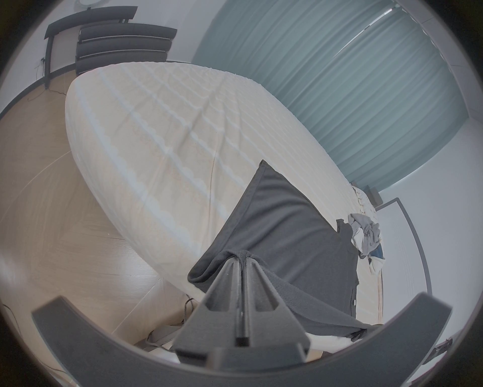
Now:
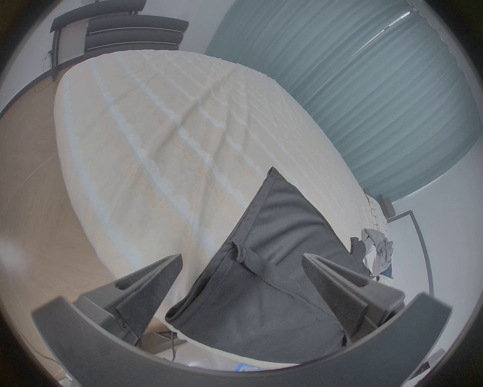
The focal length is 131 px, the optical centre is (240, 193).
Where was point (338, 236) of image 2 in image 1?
[323, 216]
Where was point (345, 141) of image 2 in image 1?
[330, 137]
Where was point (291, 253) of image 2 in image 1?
[282, 223]
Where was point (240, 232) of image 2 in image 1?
[243, 204]
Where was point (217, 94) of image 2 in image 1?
[214, 103]
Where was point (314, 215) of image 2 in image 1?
[300, 197]
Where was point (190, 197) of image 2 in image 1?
[206, 180]
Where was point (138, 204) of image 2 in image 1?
[170, 184]
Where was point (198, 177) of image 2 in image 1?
[209, 167]
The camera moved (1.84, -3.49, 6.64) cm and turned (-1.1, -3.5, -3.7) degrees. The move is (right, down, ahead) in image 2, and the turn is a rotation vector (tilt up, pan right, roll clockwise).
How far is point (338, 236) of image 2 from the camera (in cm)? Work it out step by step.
Same point in image 1: (323, 216)
Lens distortion: too large to triangulate
Estimated depth ~ 32.6 cm
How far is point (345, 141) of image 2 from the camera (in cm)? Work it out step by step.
Same point in image 1: (330, 137)
Lens distortion: too large to triangulate
Estimated depth ~ 115.0 cm
